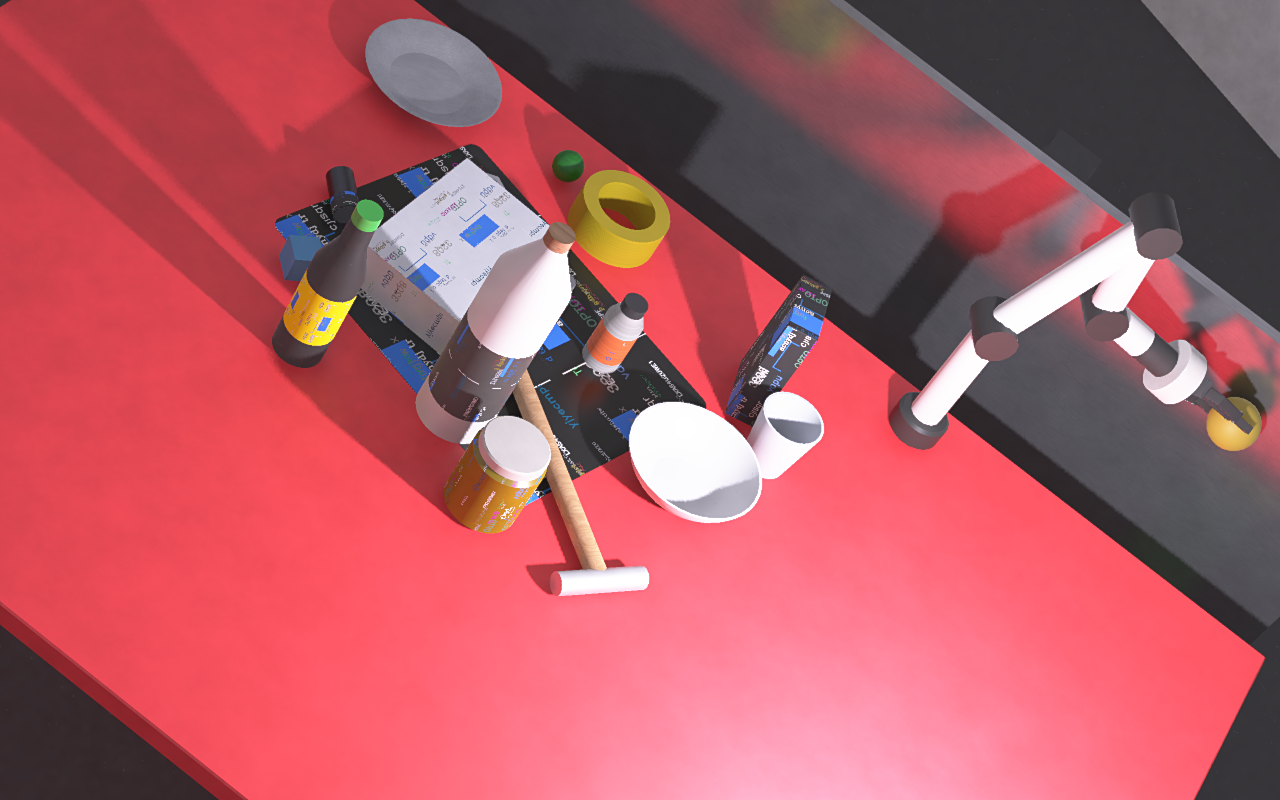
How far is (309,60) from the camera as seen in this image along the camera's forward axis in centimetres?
332.2

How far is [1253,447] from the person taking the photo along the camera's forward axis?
3.437 metres

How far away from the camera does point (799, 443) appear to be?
3.150 metres

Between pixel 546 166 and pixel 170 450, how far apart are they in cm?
72.8

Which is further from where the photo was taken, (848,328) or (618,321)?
(848,328)

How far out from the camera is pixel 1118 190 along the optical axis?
529.9 cm

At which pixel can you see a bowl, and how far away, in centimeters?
[694, 463], 316.9 centimeters

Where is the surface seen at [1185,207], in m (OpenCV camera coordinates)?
(1.065, -0.376, 5.359)

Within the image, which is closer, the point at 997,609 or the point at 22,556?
the point at 22,556

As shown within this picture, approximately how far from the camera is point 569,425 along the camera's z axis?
312.8 centimetres

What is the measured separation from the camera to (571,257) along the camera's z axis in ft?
10.834

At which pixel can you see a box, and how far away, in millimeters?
[445,250], 3129 millimeters

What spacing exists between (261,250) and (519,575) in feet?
1.586

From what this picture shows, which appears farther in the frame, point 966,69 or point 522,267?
point 966,69

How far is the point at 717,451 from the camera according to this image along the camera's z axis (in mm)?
3175

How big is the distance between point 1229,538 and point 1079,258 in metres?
0.567

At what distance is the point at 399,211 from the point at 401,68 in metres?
0.309

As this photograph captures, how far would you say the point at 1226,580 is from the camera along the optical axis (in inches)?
140.35

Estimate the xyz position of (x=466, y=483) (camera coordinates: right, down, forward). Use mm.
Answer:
(-185, 89, 2930)
